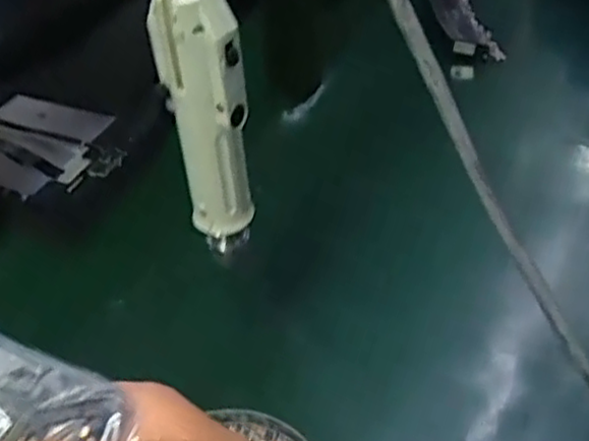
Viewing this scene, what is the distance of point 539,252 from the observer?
611 millimetres

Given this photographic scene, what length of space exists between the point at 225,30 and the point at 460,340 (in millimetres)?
274

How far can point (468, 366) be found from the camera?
48.8 cm

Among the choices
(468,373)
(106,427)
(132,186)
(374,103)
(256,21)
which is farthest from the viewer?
(374,103)

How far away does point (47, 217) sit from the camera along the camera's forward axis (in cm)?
60.1

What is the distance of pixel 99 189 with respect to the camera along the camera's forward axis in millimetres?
614

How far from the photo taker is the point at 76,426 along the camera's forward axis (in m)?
0.248

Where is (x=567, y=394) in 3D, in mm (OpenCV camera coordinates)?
(175, 112, 478)

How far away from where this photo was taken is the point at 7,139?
69.0 centimetres

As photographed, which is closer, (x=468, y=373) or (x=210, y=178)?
(x=210, y=178)

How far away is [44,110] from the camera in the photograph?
0.729 meters

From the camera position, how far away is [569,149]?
0.732 metres

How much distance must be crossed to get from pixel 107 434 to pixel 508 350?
0.316 m

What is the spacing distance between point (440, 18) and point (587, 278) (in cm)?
36.5

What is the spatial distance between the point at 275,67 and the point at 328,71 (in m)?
0.079

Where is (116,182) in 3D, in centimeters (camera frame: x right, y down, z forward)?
(-15.2, -3.3, 62.6)

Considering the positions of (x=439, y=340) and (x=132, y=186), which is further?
(x=132, y=186)

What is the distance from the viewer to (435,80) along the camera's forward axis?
31.1 cm

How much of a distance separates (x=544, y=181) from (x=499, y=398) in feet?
1.008

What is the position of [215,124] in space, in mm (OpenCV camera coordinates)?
(-40, -48, 368)

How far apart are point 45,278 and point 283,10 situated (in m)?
0.342

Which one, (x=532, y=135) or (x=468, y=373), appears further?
(x=532, y=135)

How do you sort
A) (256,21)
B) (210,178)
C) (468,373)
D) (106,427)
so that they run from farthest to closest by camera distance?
(256,21) → (468,373) → (210,178) → (106,427)
